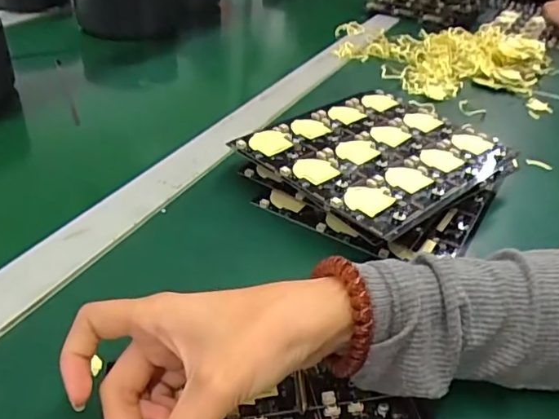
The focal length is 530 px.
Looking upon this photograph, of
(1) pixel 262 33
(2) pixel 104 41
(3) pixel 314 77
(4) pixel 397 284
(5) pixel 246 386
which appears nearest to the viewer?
(5) pixel 246 386

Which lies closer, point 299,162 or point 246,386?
point 246,386

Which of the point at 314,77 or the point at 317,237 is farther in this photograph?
the point at 314,77

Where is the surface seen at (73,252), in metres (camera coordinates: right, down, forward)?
(-0.139, 0.029, 0.356)

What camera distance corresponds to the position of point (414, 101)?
1.980ft

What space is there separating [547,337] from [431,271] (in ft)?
0.235

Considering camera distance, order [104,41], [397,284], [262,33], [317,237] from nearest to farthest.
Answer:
[397,284] < [317,237] < [104,41] < [262,33]

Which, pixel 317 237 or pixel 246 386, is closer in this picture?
pixel 246 386

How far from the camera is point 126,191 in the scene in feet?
1.346

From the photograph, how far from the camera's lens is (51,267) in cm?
34.3

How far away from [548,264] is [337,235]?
15.0cm

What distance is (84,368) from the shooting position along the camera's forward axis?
239 mm

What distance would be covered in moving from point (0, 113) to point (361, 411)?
48.3 cm

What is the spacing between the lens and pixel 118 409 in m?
0.239

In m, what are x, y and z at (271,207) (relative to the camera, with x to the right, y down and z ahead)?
(-0.006, -0.002, 0.412)

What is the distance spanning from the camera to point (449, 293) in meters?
0.246

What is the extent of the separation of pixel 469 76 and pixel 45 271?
557mm

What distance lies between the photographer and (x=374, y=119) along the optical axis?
479 mm

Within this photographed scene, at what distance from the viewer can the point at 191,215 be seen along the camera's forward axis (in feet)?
1.314

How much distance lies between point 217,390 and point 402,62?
0.615m

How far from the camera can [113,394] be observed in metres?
0.241

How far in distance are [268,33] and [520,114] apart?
0.955 meters

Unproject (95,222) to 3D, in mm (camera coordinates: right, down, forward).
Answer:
(-131, 10, 376)
